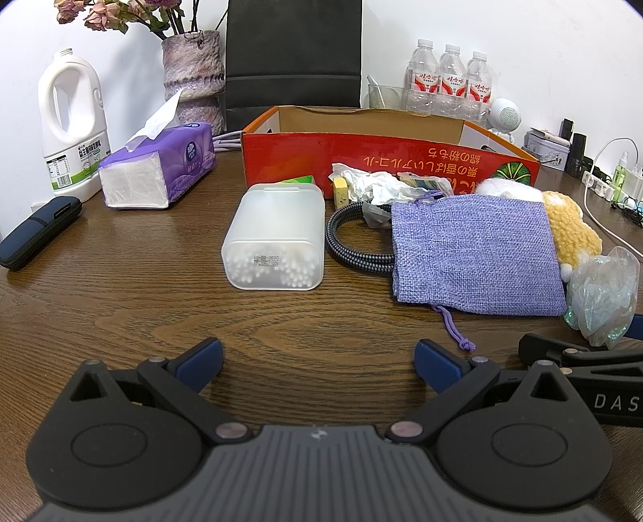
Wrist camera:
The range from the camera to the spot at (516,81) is 49.7 cm.
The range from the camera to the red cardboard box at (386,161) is 27.2 cm.
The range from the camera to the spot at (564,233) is 18.4 cm.
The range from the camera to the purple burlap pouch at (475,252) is 18.8 cm.
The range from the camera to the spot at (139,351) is 15.0 cm.
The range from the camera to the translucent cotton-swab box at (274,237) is 17.7 cm.
